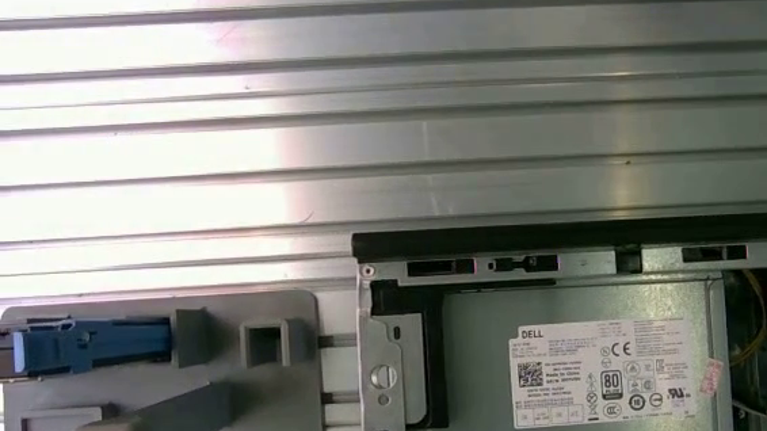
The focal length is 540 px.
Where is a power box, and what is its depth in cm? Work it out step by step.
Location: (584, 373)
Edge pixels: (443, 382), (707, 366)
Span in pixels = √((707 − 443)² + (382 − 366)²) = 264 px
Physical span ≈ 11.1 cm
Depth = focal length × physical span / span in pixels = 540 × 11.1 / 264 = 22.7 cm
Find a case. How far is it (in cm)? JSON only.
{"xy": [542, 245], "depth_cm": 21.2}
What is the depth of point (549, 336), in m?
0.223
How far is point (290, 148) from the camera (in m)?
0.381
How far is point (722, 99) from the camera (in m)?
0.389
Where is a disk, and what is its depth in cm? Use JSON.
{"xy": [80, 344], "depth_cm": 24.6}
